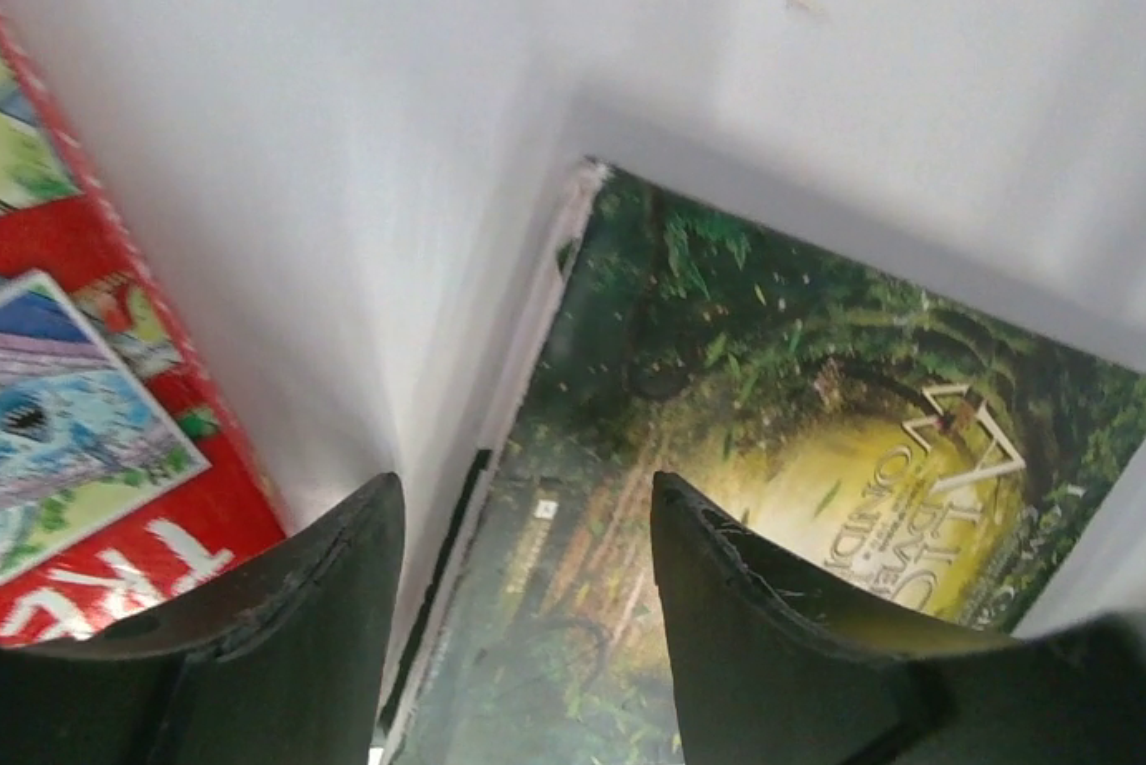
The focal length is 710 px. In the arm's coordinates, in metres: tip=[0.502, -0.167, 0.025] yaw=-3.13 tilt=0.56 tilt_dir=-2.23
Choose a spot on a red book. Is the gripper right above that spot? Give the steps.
Red book: pixel (10, 382)
Going straight down, the gripper lands at: (525, 486)
Offset right in the image ≈ -0.081 m
Offset up in the image ≈ 0.041 m
Image right, in the arm's axes = (cos(yaw), sin(yaw)) = (cos(-3.13), sin(-3.13)) = (-1.000, -0.012)
Image up, in the arm's axes = (-sin(yaw), cos(yaw)) = (0.012, -1.000)
Move = offset right × image right + offset up × image up = -0.081 × (-1.000, -0.012) + 0.041 × (0.012, -1.000) = (0.081, -0.040) m
New position = tip + move = (0.502, -0.167) + (0.081, -0.040) = (0.583, -0.207) m
Distance to move = √(0.081² + (-0.040)²) = 0.090 m
Lined up (within 0.02 m)? 0.090 ≥ 0.02, so no
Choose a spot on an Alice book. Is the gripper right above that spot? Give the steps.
Alice book: pixel (821, 482)
Going straight down, the gripper lands at: (525, 486)
Offset right in the image ≈ 0.079 m
Offset up in the image ≈ -0.016 m
Image right, in the arm's axes = (cos(yaw), sin(yaw)) = (cos(-3.13), sin(-3.13)) = (-1.000, -0.012)
Image up, in the arm's axes = (-sin(yaw), cos(yaw)) = (0.012, -1.000)
Move = offset right × image right + offset up × image up = 0.079 × (-1.000, -0.012) + (-0.016) × (0.012, -1.000) = (-0.079, 0.015) m
New position = tip + move = (0.502, -0.167) + (-0.079, 0.015) = (0.423, -0.152) m
Distance to move = √((-0.079)² + 0.015²) = 0.080 m
Lined up (within 0.02 m)? 0.080 ≥ 0.02, so no
